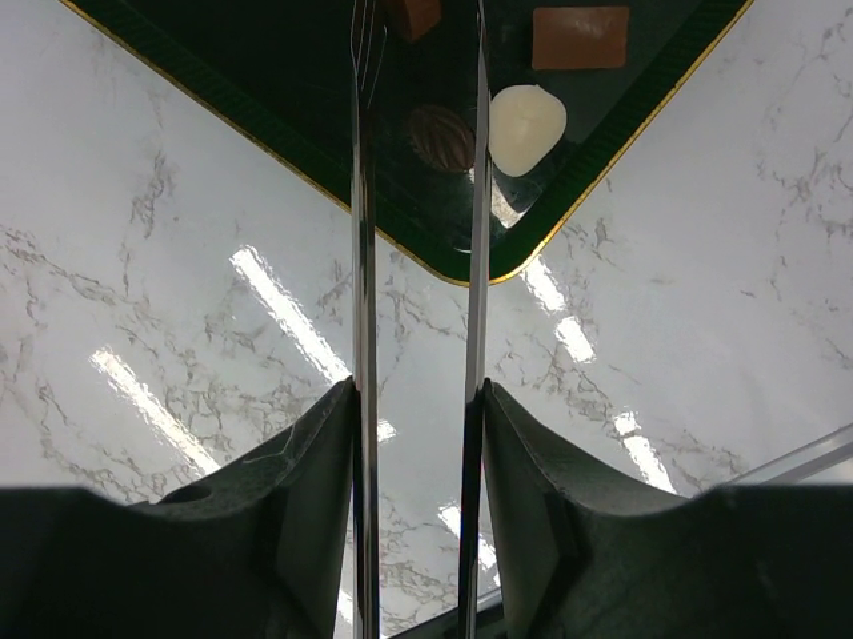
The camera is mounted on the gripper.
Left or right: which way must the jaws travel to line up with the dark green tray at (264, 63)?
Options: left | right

left

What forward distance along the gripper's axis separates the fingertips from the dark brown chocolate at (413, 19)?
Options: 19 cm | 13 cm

13 cm

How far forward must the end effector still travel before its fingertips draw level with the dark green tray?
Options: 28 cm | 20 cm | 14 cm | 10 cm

14 cm

